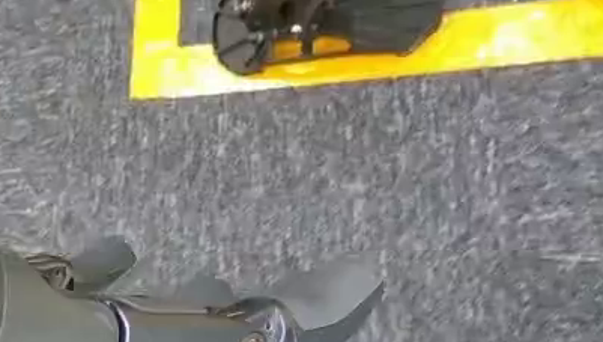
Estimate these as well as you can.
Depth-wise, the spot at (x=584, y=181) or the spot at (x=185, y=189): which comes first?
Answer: spot at (x=584, y=181)
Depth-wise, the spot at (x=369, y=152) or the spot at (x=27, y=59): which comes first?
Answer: spot at (x=369, y=152)
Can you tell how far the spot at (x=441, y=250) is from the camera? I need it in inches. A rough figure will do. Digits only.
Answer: 25
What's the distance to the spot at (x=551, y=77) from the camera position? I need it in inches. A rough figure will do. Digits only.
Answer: 25
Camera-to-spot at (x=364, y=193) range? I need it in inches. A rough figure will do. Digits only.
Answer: 26
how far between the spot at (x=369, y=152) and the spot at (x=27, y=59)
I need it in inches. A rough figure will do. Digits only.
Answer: 18
